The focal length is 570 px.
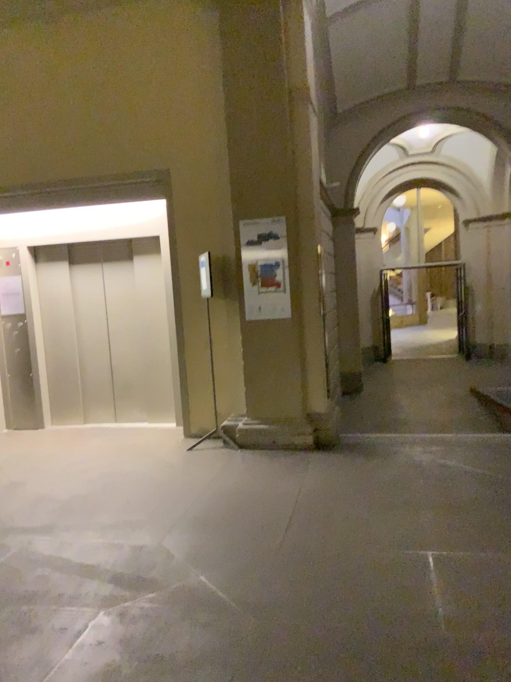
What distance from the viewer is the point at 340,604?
2.51 metres

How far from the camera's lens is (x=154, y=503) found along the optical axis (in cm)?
385

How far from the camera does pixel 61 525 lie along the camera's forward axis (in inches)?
141

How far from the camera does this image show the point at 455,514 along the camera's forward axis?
3371 millimetres

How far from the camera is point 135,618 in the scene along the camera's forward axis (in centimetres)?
251

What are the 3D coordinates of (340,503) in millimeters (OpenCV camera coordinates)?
(558, 1098, 3654)

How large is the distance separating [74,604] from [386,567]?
1.51m

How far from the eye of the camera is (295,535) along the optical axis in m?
3.22

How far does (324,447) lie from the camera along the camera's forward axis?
193 inches

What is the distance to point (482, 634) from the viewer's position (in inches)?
88.8

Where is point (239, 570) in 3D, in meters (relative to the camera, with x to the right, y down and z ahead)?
(-0.08, 1.20, 2.87)

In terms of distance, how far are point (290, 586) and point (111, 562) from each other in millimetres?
1009

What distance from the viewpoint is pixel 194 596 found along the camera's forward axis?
2654mm

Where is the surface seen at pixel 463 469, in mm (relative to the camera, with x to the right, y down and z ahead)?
(1519, 984, 4113)
